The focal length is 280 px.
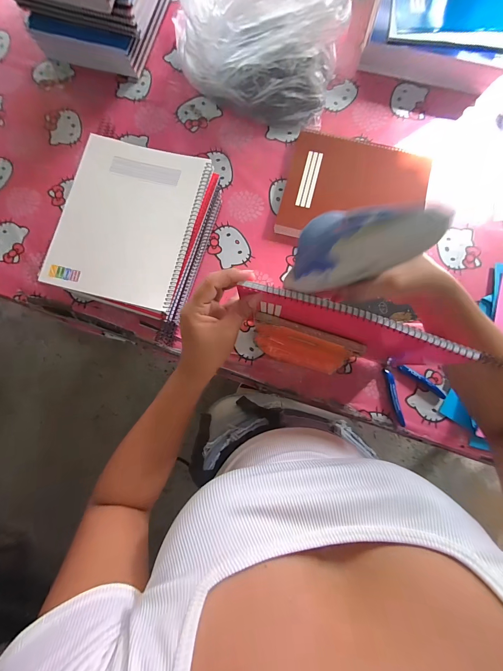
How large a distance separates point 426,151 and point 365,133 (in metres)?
0.122

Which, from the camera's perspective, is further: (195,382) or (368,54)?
(368,54)

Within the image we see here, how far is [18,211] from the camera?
1.777ft

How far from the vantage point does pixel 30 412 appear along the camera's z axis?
1.389 meters

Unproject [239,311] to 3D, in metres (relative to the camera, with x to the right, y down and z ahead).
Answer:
(-0.013, -0.026, 0.302)

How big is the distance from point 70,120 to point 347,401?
763mm

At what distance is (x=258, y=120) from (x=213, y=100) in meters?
0.100

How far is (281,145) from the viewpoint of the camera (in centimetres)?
54.8

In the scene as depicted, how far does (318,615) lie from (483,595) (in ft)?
0.310

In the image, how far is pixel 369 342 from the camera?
0.495 metres

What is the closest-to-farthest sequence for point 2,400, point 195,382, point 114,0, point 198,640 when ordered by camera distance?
point 198,640, point 195,382, point 114,0, point 2,400

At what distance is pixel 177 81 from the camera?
22.61 inches

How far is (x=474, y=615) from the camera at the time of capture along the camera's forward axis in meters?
0.154

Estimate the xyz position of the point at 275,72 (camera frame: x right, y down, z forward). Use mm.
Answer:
(44, -477, 511)

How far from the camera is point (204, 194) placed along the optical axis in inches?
17.44

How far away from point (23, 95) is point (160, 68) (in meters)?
0.294

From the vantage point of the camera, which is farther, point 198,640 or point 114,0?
point 114,0

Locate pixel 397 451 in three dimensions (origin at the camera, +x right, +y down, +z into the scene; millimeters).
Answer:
(668, 531, 1287)

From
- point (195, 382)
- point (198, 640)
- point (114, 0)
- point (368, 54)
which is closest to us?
point (198, 640)

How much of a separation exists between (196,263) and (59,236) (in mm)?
209

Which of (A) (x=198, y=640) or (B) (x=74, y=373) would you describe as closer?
(A) (x=198, y=640)

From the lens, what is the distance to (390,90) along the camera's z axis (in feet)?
1.816

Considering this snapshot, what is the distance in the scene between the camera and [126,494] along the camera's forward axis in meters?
0.298
